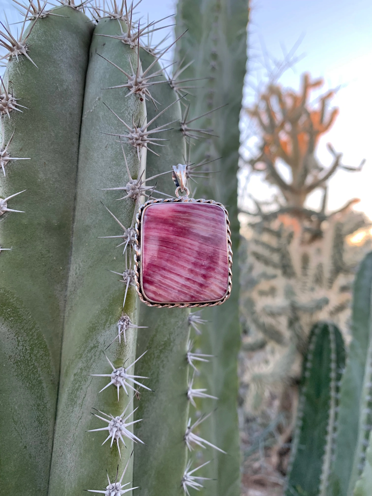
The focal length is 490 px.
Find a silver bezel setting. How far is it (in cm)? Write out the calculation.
Location: (139, 254)
Endpoints: (168, 198), (186, 307)
Apparent size = sqrt((186 - 168)^2 + (307 - 198)^2) = 110 px
Real size ≈ 4.1 cm
Distance = focal length * real size / apparent size = 490 * 4.1 / 110 = 18.3 cm
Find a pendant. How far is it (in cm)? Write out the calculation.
Location: (183, 250)
Endpoints: (178, 164), (186, 306)
Apparent size = sqrt((186 - 178)^2 + (306 - 164)^2) = 142 px
Real size ≈ 5.5 cm
Distance = focal length * real size / apparent size = 490 * 5.5 / 142 = 19.0 cm
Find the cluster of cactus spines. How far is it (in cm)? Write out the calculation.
Location: (117, 428)
Endpoints: (93, 414), (144, 443)
Apparent size = sqrt((144 - 93)^2 + (443 - 414)^2) = 59 px
Real size ≈ 2.0 cm
Distance = focal length * real size / apparent size = 490 * 2.0 / 59 = 16.6 cm
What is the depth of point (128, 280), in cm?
17.8
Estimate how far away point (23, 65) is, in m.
0.187
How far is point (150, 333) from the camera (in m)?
0.203
